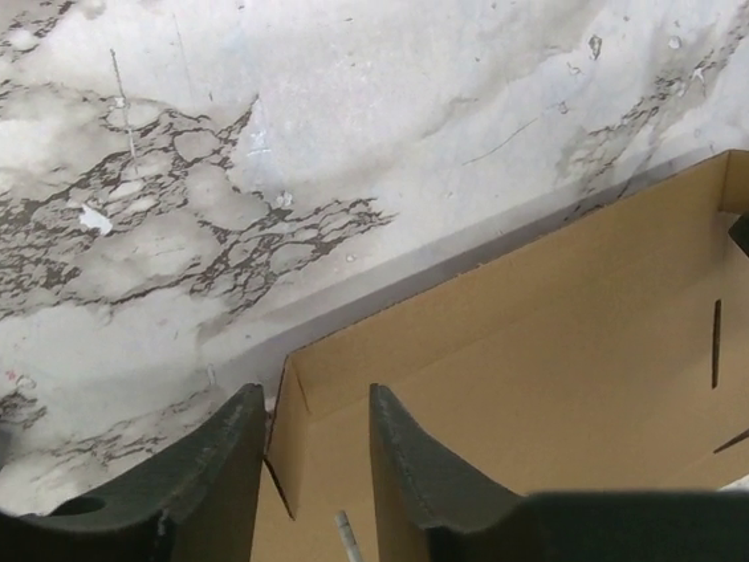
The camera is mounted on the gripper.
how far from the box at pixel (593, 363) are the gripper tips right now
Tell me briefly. Looks like 14 cm.
